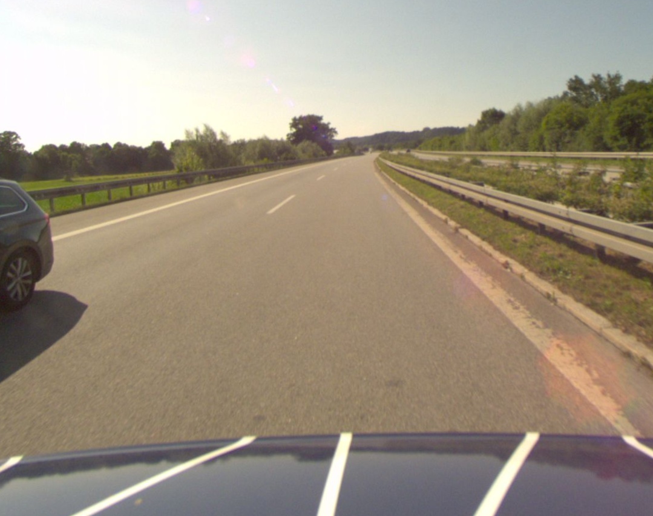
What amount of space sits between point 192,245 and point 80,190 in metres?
9.27

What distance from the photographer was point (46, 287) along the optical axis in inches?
260

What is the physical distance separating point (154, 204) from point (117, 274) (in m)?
11.3

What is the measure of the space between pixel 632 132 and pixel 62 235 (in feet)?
119

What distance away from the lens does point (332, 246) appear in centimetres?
993

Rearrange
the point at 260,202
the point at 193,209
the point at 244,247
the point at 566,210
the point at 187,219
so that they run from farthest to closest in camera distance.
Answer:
the point at 260,202, the point at 193,209, the point at 187,219, the point at 244,247, the point at 566,210

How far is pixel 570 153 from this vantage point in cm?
3907

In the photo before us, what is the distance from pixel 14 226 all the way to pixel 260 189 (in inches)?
772

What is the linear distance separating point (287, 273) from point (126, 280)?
2.19m

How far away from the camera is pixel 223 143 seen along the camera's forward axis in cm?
5548

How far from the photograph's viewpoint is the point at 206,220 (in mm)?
14408

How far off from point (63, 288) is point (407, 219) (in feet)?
25.8

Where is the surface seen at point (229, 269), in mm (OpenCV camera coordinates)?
(-1397, 121, 8308)

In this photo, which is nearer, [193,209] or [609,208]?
[609,208]

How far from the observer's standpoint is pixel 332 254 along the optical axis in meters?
9.16

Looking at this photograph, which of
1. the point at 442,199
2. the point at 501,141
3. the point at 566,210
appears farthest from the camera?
the point at 501,141

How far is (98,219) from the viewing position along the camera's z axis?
50.4ft

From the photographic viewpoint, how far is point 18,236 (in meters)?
6.00

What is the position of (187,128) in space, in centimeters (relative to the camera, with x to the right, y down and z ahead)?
(-1443, -1361, 5674)

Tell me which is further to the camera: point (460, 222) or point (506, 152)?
point (506, 152)

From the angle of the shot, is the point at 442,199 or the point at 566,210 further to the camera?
the point at 442,199

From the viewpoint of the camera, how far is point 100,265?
8955mm

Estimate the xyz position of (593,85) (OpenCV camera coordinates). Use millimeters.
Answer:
(38110, -24337, 73811)
